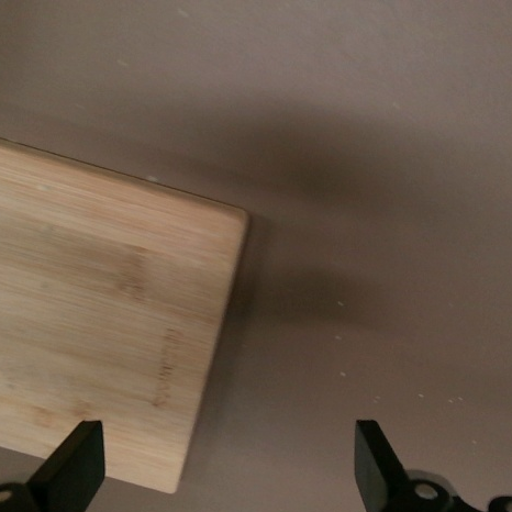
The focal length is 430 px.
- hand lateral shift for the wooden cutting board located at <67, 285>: left: 107 mm
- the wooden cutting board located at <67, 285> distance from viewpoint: 263 mm
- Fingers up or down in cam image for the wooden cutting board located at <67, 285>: up
